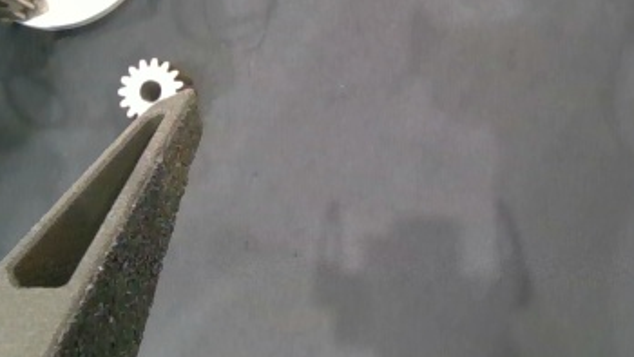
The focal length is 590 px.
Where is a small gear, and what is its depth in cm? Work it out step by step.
Location: (153, 82)
Endpoints: (123, 98), (171, 69)
Apparent size = sqrt((171 - 123)^2 + (98 - 69)^2) = 56 px
True size ≈ 3.6 cm
Depth = focal length * true size / apparent size = 590 * 3.6 / 56 = 37.9 cm
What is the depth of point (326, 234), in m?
0.379
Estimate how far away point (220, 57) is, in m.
0.396
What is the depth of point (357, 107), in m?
0.386
